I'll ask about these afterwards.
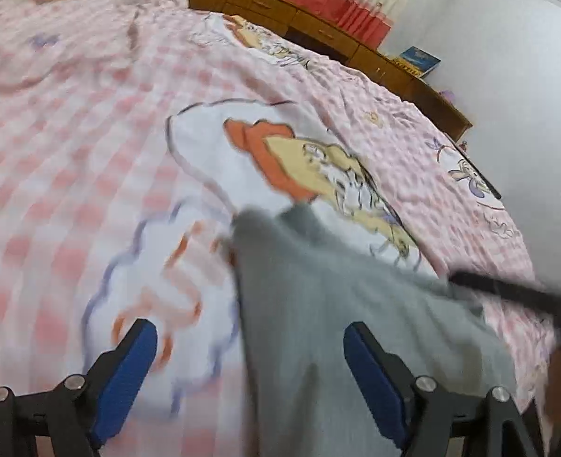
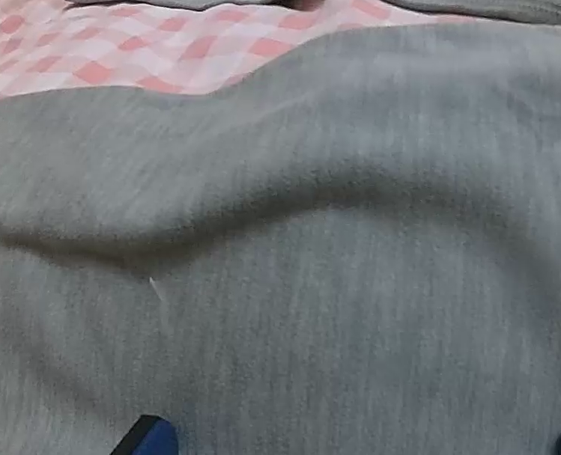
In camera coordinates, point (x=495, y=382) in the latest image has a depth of 3.4 inches.
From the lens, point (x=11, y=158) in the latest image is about 5.5 inches away.
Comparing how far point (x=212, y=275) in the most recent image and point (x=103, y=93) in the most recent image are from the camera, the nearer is point (x=212, y=275) in the most recent image.
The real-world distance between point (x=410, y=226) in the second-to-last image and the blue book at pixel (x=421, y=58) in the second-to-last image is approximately 115.9 inches.
